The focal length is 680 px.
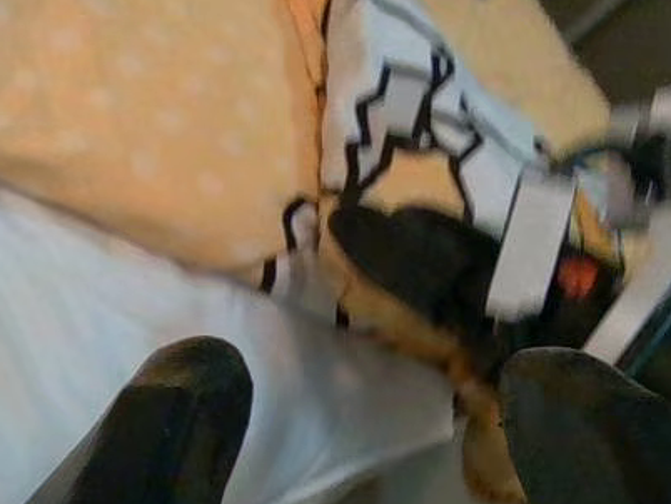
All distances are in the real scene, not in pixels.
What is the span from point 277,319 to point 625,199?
147 millimetres

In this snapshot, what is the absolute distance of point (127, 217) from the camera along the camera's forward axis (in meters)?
0.255

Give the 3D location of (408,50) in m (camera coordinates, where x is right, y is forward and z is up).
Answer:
(0.035, 0.341, 0.097)

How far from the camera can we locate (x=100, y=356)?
23.6 centimetres

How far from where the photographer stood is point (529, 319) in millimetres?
203

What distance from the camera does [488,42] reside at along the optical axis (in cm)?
58.6

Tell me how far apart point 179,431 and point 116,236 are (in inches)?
7.83

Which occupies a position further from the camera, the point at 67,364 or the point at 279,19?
the point at 279,19

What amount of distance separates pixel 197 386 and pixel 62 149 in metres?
0.192

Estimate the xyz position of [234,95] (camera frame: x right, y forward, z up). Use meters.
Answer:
(-0.044, 0.301, 0.068)

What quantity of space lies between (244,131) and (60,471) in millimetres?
237

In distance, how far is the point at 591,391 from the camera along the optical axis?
0.081 meters

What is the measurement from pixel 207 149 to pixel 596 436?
0.229 meters

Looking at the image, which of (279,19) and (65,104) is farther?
(279,19)

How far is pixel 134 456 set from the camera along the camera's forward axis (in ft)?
0.220

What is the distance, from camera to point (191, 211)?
0.268 meters

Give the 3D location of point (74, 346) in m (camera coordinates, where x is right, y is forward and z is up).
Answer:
(-0.091, 0.231, -0.033)

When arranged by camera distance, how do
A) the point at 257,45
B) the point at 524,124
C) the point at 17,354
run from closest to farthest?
the point at 17,354 → the point at 257,45 → the point at 524,124

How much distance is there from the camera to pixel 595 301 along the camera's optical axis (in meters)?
0.197

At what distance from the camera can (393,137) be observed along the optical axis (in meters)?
0.307

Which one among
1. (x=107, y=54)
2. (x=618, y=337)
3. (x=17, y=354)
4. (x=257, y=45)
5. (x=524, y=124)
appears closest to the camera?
(x=618, y=337)

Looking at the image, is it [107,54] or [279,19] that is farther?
[279,19]

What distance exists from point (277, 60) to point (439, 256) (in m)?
0.138
